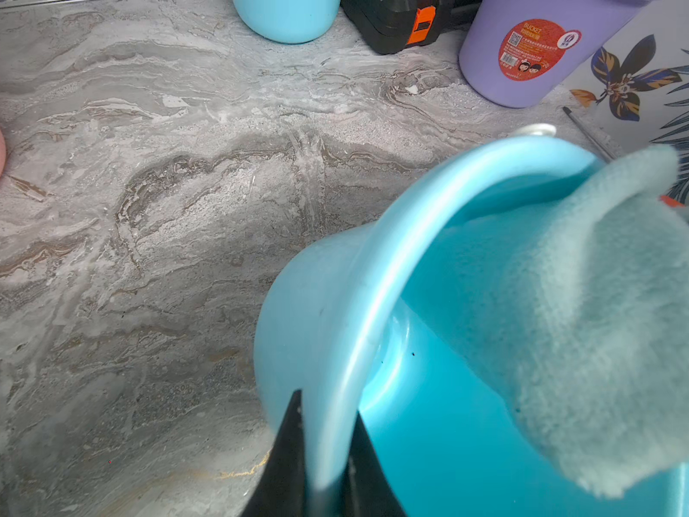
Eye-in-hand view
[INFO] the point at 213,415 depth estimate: 0.245 meters
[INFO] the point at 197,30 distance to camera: 0.340 meters
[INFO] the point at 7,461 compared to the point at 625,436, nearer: the point at 625,436
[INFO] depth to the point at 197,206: 0.296 meters
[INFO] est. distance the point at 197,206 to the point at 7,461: 0.242 meters
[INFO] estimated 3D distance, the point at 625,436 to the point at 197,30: 0.476 meters
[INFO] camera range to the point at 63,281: 0.253 meters
